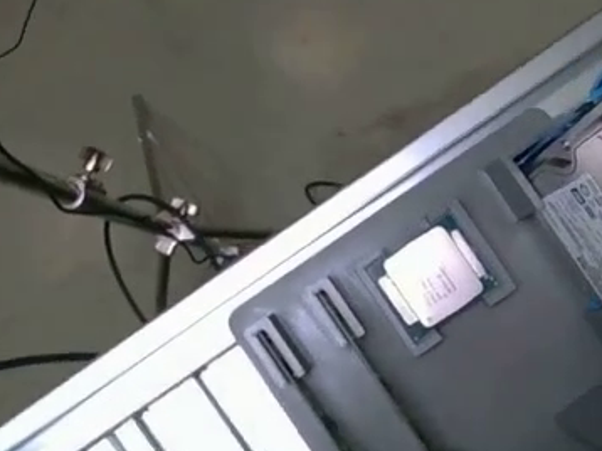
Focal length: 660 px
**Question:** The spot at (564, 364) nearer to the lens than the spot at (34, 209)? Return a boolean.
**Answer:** true

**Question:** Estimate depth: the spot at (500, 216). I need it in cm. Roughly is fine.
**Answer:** 35 cm

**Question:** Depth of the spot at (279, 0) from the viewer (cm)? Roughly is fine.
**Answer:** 130 cm

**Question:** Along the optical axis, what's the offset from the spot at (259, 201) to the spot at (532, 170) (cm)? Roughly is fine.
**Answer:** -94 cm

